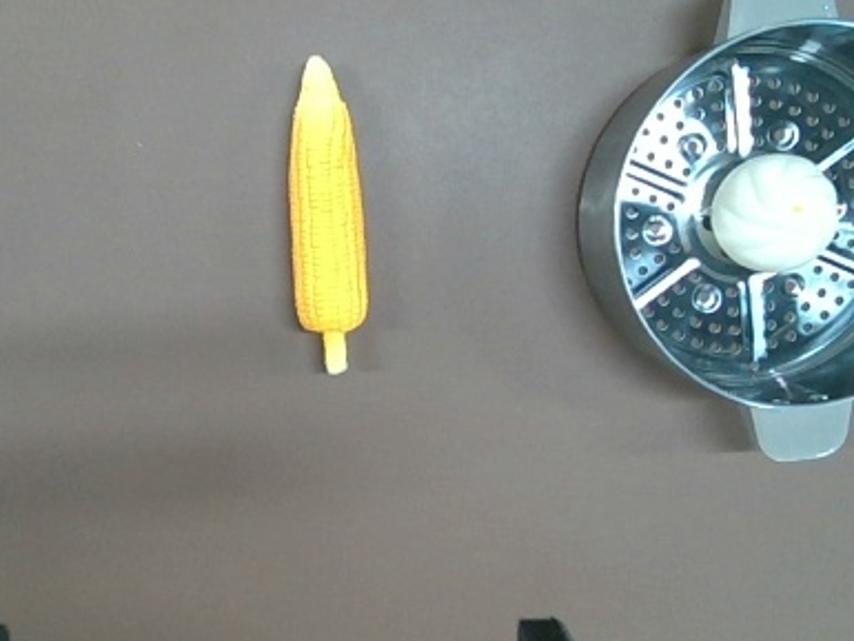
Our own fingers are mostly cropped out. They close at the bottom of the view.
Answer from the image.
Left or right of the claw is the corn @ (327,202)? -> right
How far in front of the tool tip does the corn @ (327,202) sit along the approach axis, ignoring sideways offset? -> approximately 0.406 m
